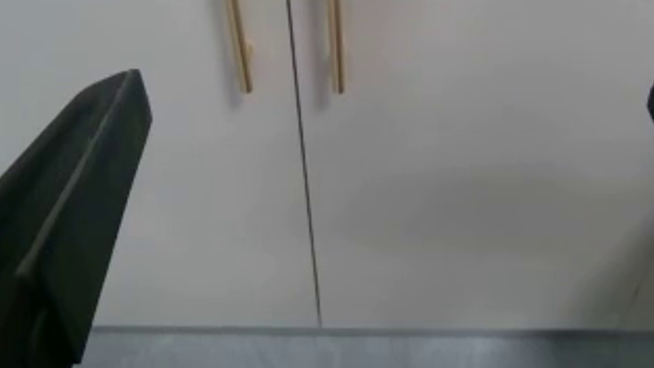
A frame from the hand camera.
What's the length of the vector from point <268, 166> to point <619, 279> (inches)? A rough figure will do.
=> about 19 in
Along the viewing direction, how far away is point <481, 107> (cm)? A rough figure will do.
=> about 64 cm
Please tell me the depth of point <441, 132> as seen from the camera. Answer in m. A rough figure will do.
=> about 0.67 m
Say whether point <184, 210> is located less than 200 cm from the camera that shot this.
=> yes
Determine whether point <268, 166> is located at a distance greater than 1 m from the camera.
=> no
